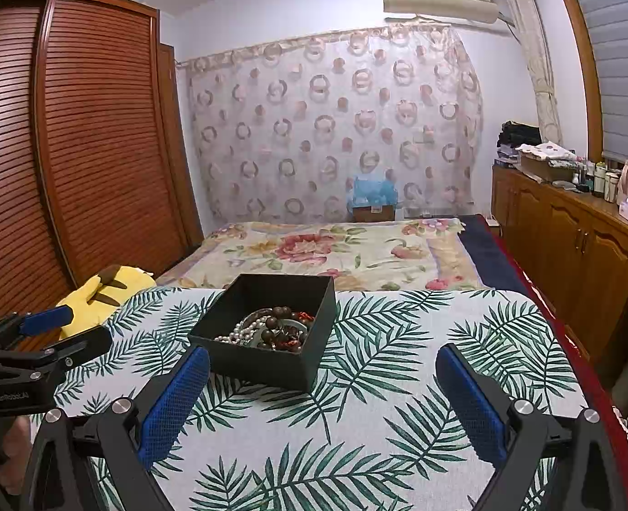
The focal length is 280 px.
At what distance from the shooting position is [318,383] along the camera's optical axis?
25.7 centimetres

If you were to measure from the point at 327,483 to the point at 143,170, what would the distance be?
1.35m

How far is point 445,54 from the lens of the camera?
1.53 metres

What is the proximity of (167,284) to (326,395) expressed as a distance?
92.1 centimetres

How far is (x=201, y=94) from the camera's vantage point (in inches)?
76.88

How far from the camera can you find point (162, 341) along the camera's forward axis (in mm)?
342

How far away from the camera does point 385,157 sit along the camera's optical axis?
1998 mm

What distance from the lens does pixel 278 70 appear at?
1.82 m

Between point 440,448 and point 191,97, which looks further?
point 191,97

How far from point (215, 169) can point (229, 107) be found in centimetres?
54.1

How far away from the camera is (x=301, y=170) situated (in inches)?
83.79

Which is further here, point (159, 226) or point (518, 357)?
point (159, 226)

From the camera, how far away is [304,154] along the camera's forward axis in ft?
6.81

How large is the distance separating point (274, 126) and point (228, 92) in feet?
1.66

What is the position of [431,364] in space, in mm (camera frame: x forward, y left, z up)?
(253, -120, -111)

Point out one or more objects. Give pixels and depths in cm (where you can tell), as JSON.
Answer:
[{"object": "beads", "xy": [279, 331], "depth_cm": 28.6}, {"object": "wooden wardrobe", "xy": [51, 167]}]

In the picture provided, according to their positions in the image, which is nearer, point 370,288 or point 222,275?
point 370,288

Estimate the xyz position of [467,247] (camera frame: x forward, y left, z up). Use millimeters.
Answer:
(1082, -661, 39)
